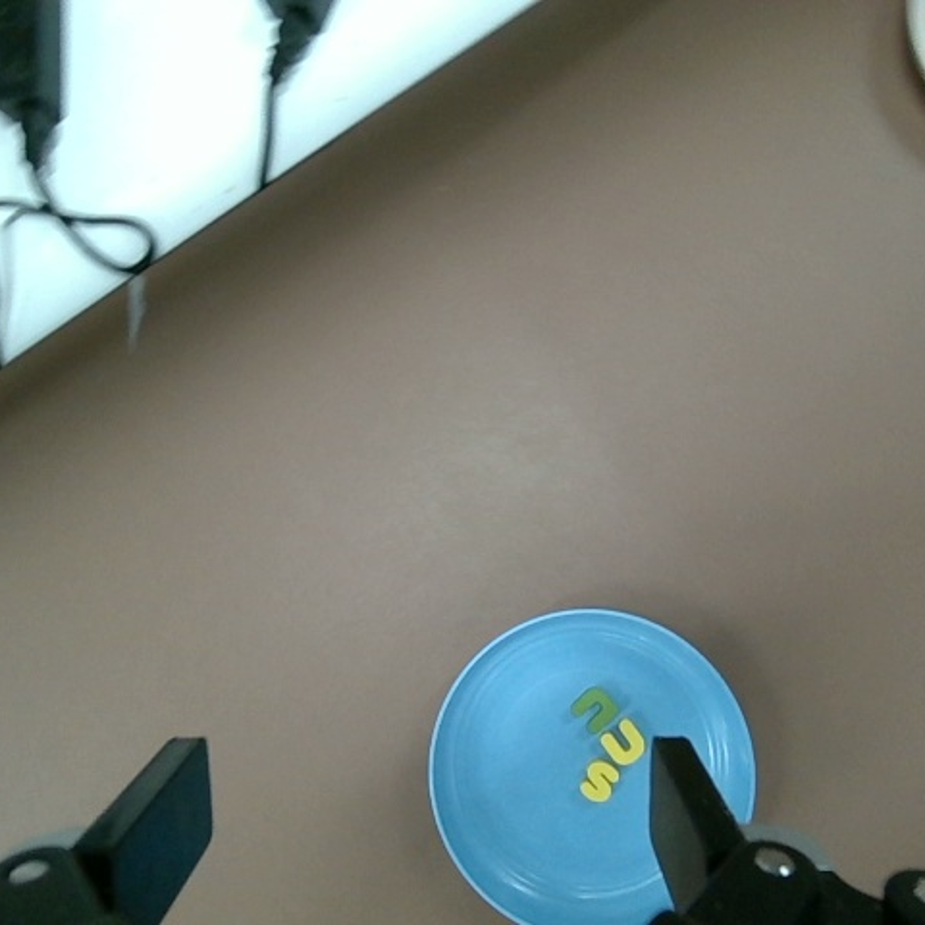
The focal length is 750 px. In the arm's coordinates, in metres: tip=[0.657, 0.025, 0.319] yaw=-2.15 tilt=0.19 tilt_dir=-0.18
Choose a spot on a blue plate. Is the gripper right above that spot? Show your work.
Blue plate: at (548, 721)
Spot straight below the gripper: (505, 610)
Error right in the picture ~ 0.027 m
Error up in the picture ~ -0.069 m
Picture right, in the arm's axes = (cos(yaw), sin(yaw)) = (cos(-2.15), sin(-2.15)) = (-0.547, -0.837)
Picture up, in the arm's axes = (-sin(yaw), cos(yaw)) = (0.837, -0.547)
Move = error right * picture right + error up * picture up = 0.027 * (-0.547, -0.837) + (-0.069) * (0.837, -0.547) = (-0.073, 0.015) m
Goal = tip + move = (0.657, 0.025) + (-0.073, 0.015) = (0.584, 0.040) m
Length of the move = sqrt((-0.073)**2 + 0.015**2) = 0.075 m
Lined up (within 0.02 m)? 0.075 >= 0.02, so no
